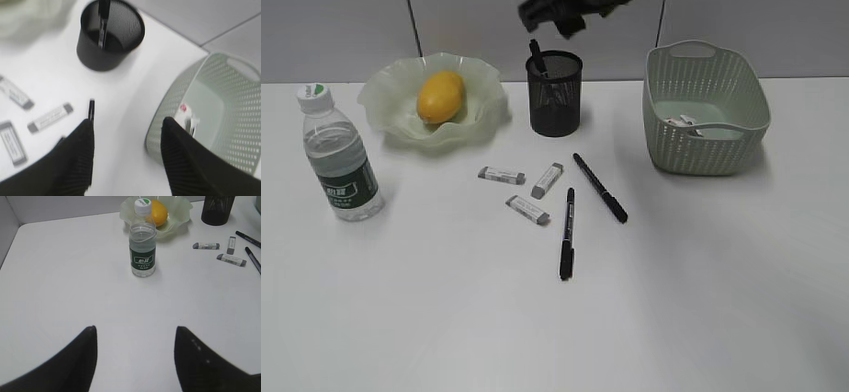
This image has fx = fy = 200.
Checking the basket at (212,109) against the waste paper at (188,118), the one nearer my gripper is the waste paper.
